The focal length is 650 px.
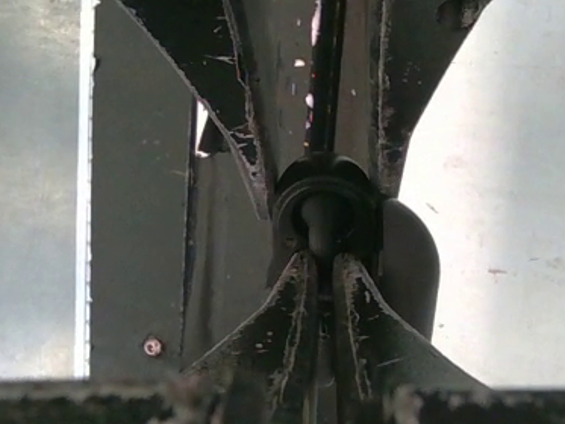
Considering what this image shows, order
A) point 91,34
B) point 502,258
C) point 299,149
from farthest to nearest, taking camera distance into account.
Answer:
point 91,34 > point 299,149 > point 502,258

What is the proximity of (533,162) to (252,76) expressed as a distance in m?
0.185

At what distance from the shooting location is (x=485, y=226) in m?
0.280

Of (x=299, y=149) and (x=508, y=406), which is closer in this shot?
(x=508, y=406)

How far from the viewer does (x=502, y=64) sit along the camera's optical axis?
26.5cm

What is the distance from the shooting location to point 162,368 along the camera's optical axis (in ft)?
1.155

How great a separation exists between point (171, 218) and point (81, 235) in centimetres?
5.9

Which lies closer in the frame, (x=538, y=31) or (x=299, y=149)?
(x=538, y=31)

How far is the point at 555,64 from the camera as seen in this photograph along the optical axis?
257 mm

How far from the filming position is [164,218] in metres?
0.337

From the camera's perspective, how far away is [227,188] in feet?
1.057

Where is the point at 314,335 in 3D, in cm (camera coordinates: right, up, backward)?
(0.5, -1.9, -10.1)

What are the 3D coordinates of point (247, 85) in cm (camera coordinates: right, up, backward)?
(-0.6, 2.3, -12.0)

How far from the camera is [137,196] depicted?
341 mm

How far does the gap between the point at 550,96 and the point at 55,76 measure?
24.8cm

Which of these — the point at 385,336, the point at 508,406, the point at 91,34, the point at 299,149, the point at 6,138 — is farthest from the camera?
the point at 6,138

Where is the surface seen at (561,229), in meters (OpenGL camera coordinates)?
(0.118, -0.007, -0.268)

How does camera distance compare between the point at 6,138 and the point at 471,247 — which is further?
the point at 6,138

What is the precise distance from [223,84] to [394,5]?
0.119ft

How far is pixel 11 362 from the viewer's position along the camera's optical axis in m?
0.396

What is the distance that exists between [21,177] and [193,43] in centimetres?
29.1

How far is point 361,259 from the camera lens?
0.148m
